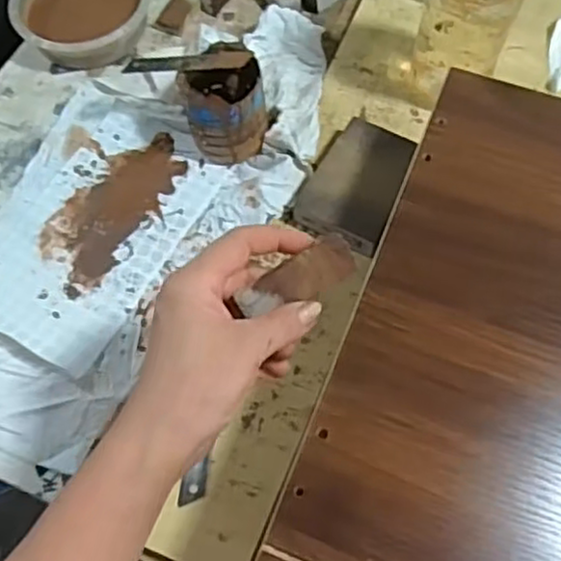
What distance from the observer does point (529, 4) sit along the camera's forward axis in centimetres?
64.4

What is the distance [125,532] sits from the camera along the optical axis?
1.124ft

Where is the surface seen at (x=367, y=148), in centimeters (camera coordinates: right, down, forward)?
(6.9, -10.5, 55.5)

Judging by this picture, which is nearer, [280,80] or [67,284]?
[67,284]

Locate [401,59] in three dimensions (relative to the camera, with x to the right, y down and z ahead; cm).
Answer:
(10.9, -20.1, 62.7)

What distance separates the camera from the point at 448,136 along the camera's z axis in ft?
1.523

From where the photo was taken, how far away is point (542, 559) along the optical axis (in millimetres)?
363

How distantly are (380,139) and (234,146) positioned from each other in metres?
0.119

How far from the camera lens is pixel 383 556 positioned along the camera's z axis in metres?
0.357

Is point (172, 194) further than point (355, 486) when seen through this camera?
Yes

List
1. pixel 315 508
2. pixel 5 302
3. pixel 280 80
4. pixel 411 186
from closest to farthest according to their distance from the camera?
pixel 315 508 → pixel 411 186 → pixel 5 302 → pixel 280 80

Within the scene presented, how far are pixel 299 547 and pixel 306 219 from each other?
0.842 ft

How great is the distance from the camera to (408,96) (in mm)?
608

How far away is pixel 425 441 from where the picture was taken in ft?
1.254

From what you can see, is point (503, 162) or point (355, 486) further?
point (503, 162)

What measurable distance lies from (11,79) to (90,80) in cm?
7.8

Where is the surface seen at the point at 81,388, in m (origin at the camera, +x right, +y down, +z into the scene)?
(-0.144, 0.077, 0.524)

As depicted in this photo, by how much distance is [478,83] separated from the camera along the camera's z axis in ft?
1.615

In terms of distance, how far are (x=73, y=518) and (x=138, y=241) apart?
0.905 feet

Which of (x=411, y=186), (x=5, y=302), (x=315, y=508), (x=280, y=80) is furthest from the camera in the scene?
(x=280, y=80)

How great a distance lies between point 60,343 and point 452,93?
340 millimetres

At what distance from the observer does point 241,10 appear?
2.264 ft

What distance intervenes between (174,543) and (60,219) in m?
0.273
